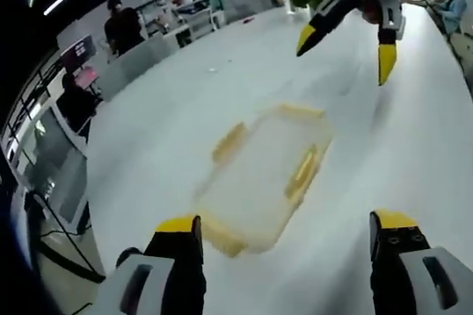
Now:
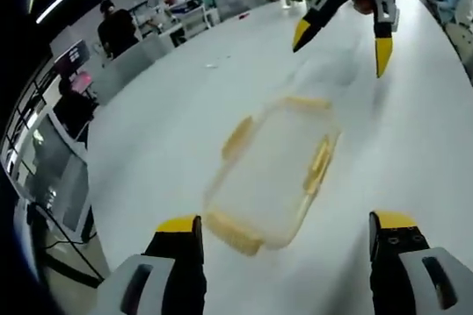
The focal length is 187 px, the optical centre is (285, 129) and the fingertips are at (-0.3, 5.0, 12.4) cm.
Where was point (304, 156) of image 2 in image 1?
[292, 164]
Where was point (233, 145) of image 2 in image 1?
[224, 149]
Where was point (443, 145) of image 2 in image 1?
[440, 157]
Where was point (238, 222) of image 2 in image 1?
[223, 225]
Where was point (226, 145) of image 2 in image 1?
[217, 148]
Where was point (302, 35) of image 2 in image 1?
[307, 40]
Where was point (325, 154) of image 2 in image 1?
[311, 164]
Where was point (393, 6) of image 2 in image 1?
[399, 13]
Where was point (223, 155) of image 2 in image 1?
[214, 158]
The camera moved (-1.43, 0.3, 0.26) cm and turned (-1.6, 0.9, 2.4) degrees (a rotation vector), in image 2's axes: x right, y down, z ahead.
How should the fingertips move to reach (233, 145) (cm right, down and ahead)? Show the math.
Same point in image 1: (224, 149)
Lens distortion: too large to triangulate
Estimated depth: about 20.2 cm
Right of the camera: about -5.8 cm
Down from the camera: about 1.7 cm
Offset = (right, down, depth) - fingertips = (-5.8, 1.7, 20.2) - (-0.3, 5.0, 12.4) = (-5.5, -3.3, 7.8) cm
Between the fingers? no
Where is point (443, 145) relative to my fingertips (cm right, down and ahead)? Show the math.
Same point in image 1: (440, 157)
Lens distortion: too large to triangulate
Estimated depth: about 17.2 cm
Right of the camera: about 19.8 cm
Down from the camera: about 1.9 cm
Offset = (right, down, depth) - fingertips = (19.8, 1.9, 17.2) - (-0.3, 5.0, 12.4) = (20.1, -3.1, 4.8) cm
Between the fingers? no
